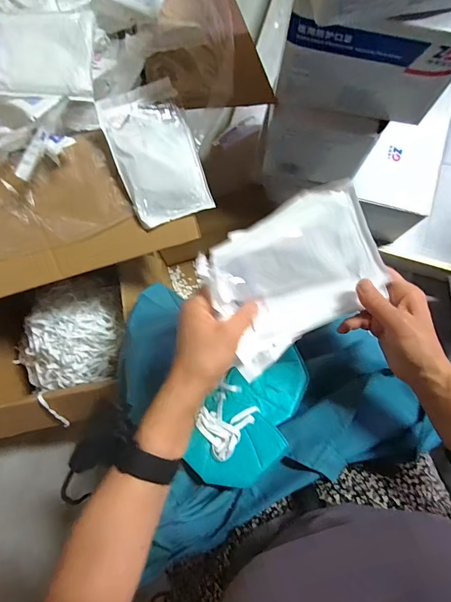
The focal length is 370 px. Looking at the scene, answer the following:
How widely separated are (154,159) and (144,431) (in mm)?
404

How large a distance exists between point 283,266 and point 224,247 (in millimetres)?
66

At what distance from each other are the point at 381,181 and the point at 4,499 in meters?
1.307

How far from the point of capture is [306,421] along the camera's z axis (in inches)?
18.88

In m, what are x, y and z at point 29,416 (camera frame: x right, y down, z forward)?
(-0.430, 0.252, 0.809)

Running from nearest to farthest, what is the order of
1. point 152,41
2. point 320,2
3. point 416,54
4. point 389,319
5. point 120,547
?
point 120,547 < point 389,319 < point 320,2 < point 416,54 < point 152,41

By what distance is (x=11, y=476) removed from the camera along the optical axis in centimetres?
106.5

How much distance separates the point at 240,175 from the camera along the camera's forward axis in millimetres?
868

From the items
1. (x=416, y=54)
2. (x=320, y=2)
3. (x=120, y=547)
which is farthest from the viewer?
(x=416, y=54)

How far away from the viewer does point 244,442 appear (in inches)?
18.27

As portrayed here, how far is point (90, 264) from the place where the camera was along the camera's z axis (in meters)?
0.611

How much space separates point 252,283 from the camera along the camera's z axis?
398 millimetres

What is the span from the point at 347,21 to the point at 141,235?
40.2cm

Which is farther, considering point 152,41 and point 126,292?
point 126,292

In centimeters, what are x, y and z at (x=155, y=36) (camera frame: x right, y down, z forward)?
(-10.9, -41.1, 57.5)

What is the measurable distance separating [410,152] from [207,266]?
2.097ft

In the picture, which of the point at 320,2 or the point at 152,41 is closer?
the point at 320,2

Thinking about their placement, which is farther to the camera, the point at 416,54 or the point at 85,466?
the point at 416,54

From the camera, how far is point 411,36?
47.9 cm

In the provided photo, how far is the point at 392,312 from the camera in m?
0.369

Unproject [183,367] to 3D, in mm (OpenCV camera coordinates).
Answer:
(-40, 64, 355)

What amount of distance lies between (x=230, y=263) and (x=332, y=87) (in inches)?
16.85

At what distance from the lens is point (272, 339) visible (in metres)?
0.411
